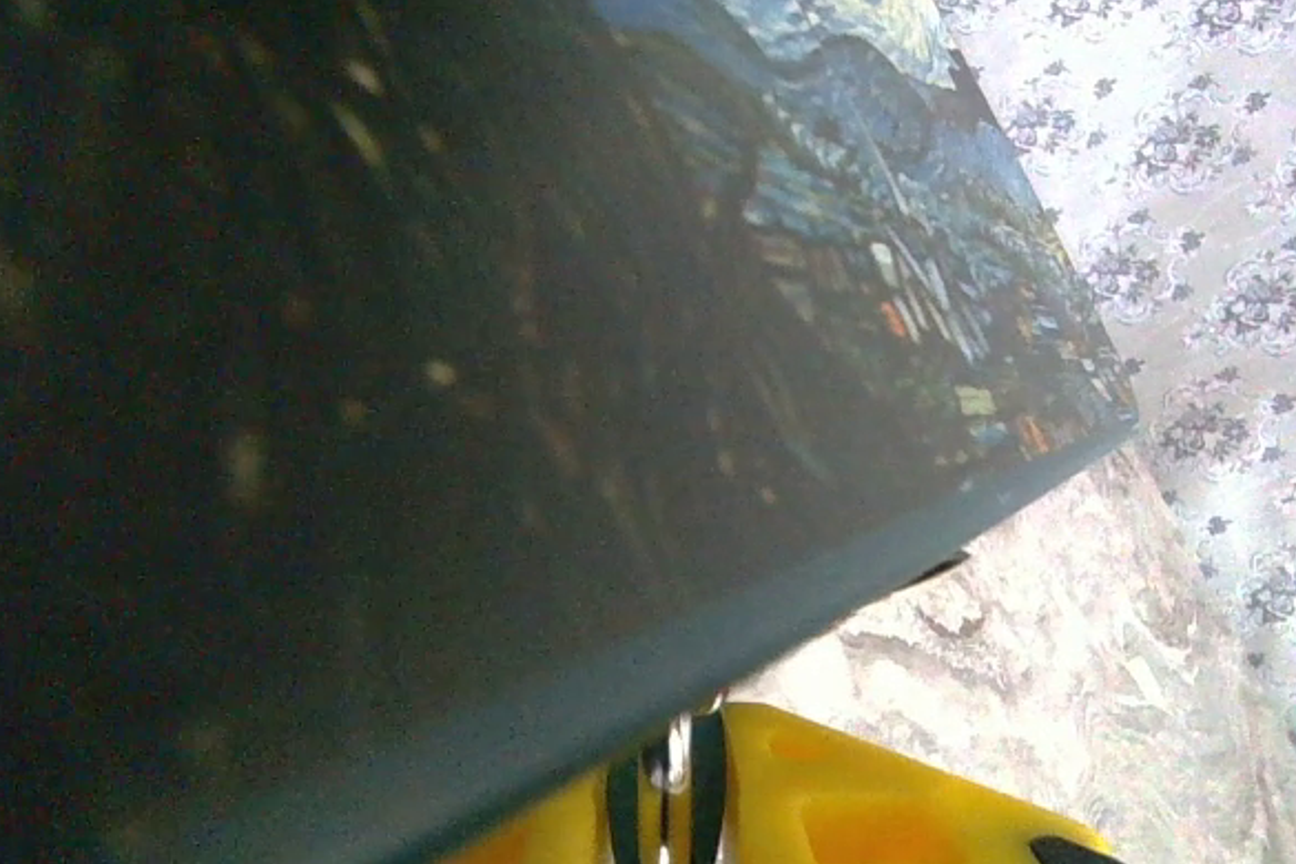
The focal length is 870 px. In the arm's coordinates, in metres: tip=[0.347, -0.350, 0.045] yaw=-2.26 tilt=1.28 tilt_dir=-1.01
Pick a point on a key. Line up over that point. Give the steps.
Key: at (667, 838)
Going straight down, the gripper lands at: (498, 803)
Error right in the picture ≈ -0.005 m (as if seen from straight overhead; perspective puts the point's pixel right of the landing spot)
Error up in the picture ≈ -0.010 m
Picture right, in the arm's axes = (cos(yaw), sin(yaw)) = (cos(-2.26), sin(-2.26)) = (-0.636, -0.772)
Picture up, in the arm's axes = (-sin(yaw), cos(yaw)) = (0.772, -0.636)
Move = error right · picture right + error up · picture up = -0.005 · (-0.636, -0.772) + (-0.010) · (0.772, -0.636) = (-0.005, 0.010) m
Target = tip + move = (0.347, -0.350) + (-0.005, 0.010) = (0.342, -0.340) m
Distance to move = √((-0.005)² + 0.010²) = 0.011 m
Already lined up (within 0.02 m)? 0.011 < 0.02, so yes
